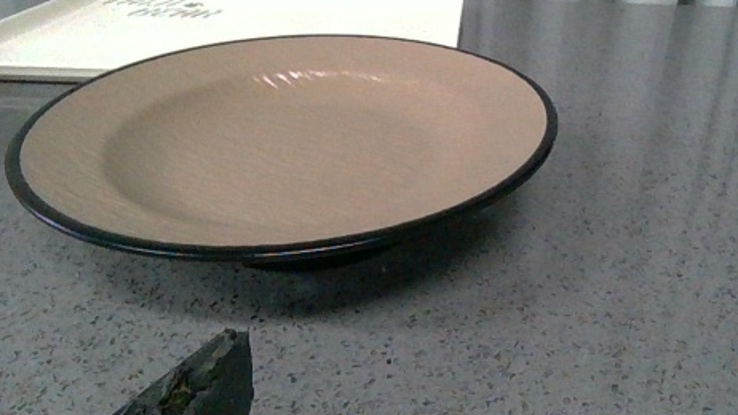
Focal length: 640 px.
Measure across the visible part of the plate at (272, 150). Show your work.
Physical span ~ 20.5 cm
Edge pixels: (9, 179), (557, 118)
Span in pixels = sqrt((557 - 9)**2 + (179 - 118)**2) = 551 px
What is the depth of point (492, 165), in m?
0.243
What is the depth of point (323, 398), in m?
0.200
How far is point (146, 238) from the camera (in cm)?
18.8
